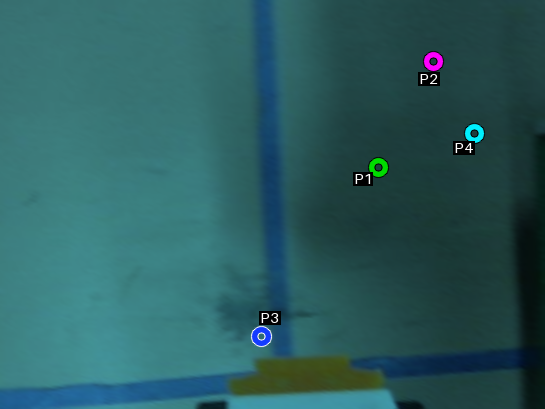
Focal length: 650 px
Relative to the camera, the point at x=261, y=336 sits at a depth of 31.3 centimeters.
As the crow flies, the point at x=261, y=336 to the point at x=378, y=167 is 9.7 centimeters.
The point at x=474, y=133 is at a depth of 30.6 centimeters.
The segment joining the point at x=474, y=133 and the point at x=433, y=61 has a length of 3.9 centimeters.
